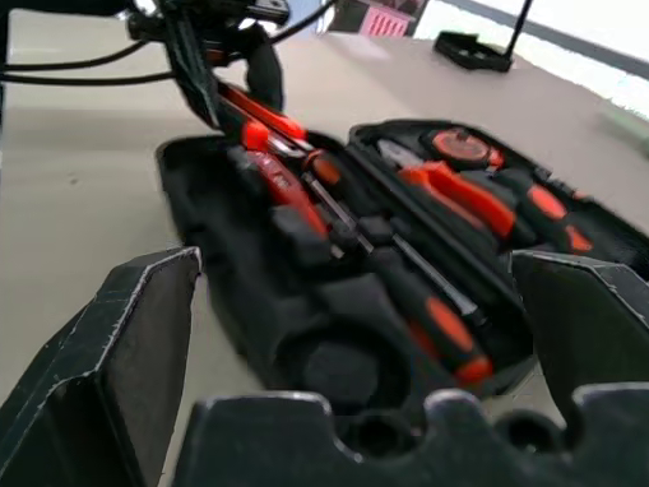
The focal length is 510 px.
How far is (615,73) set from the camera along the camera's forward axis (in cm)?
90.5

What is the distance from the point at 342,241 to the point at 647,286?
0.703 ft

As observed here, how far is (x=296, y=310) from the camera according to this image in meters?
0.24

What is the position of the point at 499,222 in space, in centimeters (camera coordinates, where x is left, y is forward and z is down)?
(-11.5, 33.2, -1.4)

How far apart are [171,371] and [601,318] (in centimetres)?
6.6

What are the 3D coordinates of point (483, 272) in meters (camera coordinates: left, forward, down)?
(-0.087, 0.273, 0.015)

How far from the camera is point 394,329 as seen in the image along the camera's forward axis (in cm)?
23.0

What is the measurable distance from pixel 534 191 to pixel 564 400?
1.006 feet

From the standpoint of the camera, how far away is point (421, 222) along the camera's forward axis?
310mm

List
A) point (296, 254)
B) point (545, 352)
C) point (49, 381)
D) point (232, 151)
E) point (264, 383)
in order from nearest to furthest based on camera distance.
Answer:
point (49, 381) < point (545, 352) < point (264, 383) < point (296, 254) < point (232, 151)

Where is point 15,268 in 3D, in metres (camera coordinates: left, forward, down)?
(0.157, 0.255, 0.013)

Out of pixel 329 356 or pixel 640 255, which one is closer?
pixel 329 356

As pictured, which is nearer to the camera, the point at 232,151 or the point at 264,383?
the point at 264,383

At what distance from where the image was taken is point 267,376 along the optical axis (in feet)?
0.66

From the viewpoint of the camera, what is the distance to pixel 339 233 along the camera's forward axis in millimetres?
285

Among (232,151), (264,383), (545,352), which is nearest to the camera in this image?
(545,352)

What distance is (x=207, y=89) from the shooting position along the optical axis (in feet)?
0.91

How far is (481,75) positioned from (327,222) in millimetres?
543

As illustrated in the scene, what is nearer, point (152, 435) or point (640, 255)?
point (152, 435)

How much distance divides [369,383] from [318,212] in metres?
0.12

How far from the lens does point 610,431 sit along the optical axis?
0.05 metres

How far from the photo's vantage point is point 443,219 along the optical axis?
12.18 inches

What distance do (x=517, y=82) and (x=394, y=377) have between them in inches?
25.77
